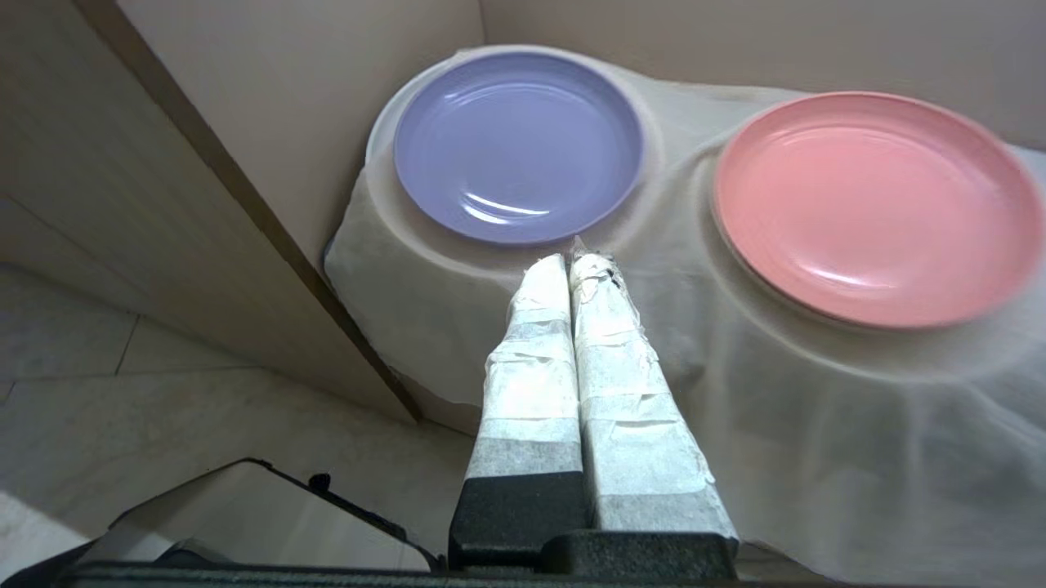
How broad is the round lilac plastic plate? 20.2 cm
